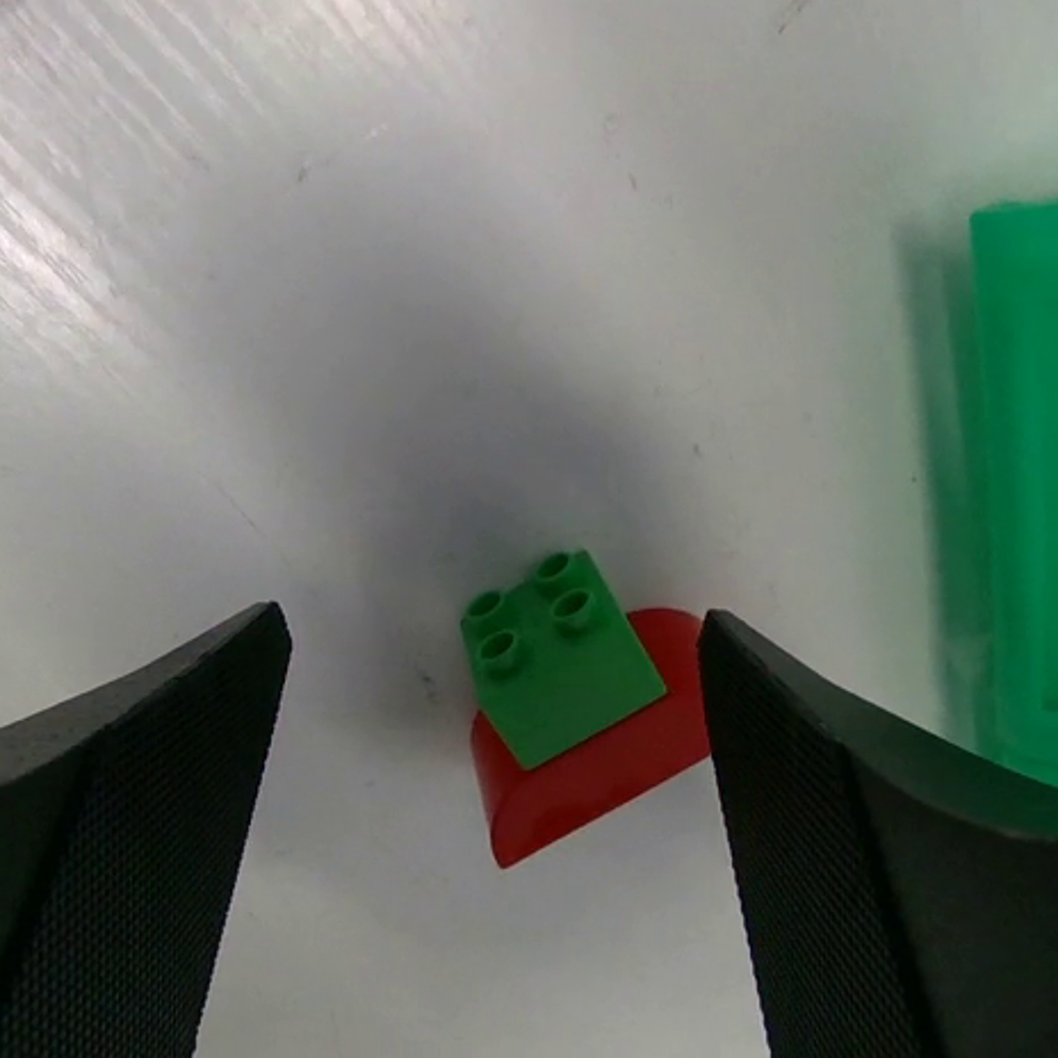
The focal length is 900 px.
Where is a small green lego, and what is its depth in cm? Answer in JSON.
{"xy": [559, 660], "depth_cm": 16.4}
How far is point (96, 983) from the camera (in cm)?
8.7
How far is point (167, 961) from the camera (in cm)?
10.4
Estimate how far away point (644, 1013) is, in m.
0.252
